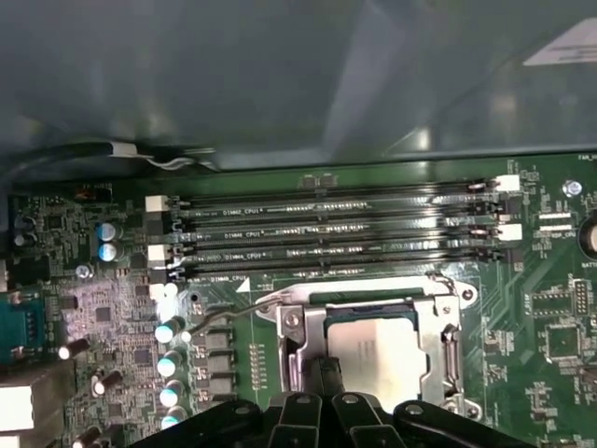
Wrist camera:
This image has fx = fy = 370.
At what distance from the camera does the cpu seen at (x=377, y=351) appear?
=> 16.5 centimetres
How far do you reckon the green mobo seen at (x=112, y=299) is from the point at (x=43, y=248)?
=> 4.0 centimetres
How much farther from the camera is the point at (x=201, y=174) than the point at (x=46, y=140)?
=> 6.3 centimetres
